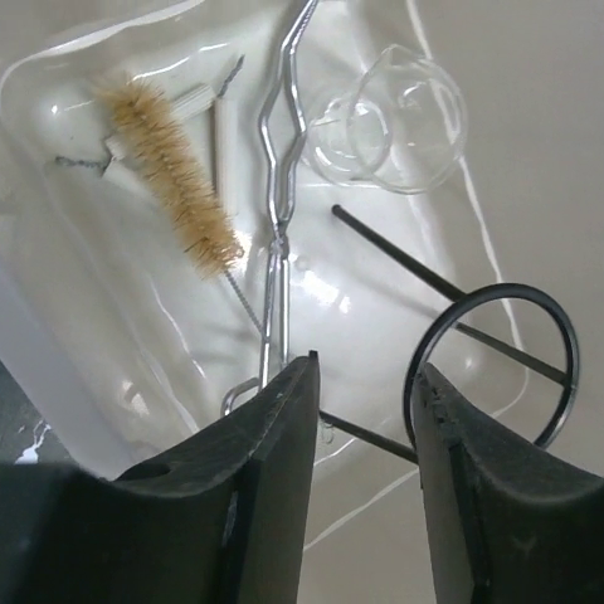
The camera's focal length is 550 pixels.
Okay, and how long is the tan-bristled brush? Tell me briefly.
Somewhere around 89 mm.

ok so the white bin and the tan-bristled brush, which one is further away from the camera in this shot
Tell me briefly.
the white bin

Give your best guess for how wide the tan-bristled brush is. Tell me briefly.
Best guess: 24 mm.

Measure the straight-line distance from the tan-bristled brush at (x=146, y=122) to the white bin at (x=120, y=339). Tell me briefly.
Just about 105 mm.

